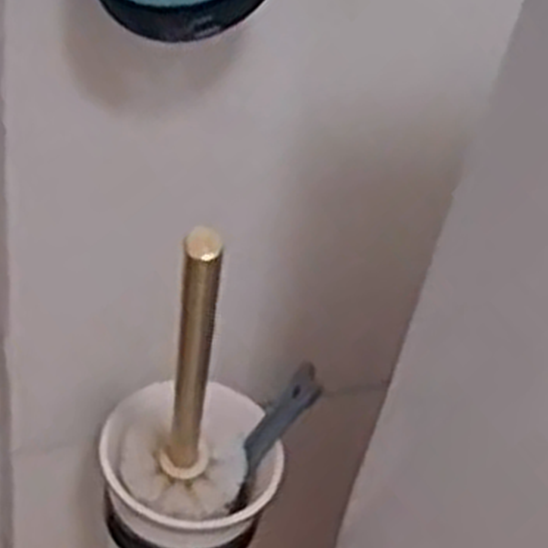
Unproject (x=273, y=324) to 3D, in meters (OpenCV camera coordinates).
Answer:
(0.000, 0.031, 0.686)

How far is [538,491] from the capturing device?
14.55 inches

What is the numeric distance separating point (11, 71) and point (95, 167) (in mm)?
74

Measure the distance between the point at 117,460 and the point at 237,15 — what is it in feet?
0.883

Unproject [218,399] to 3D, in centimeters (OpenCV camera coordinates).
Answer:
(-3.3, 7.4, 66.9)

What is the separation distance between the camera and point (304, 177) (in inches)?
24.55

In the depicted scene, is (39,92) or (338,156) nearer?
(39,92)

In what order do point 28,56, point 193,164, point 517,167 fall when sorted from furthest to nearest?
point 193,164
point 28,56
point 517,167

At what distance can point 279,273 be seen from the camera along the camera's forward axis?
664 mm

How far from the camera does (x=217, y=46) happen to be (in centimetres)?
55.2

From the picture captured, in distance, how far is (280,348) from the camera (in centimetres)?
69.6

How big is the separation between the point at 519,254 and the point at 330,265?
29.9 cm

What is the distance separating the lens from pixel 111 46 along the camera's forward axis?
53.3cm

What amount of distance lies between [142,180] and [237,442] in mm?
168

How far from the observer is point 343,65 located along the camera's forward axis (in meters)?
0.580

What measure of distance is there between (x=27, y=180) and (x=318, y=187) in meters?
0.161

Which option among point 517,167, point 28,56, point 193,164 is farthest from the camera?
point 193,164

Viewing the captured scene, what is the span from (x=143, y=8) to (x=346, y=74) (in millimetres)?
142

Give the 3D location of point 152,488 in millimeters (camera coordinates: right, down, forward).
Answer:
(-67, 118, 629)

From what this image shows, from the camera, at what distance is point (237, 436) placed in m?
0.665

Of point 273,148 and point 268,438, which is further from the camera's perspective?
point 268,438

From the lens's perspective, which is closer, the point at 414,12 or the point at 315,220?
the point at 414,12

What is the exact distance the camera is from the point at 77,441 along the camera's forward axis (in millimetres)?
726
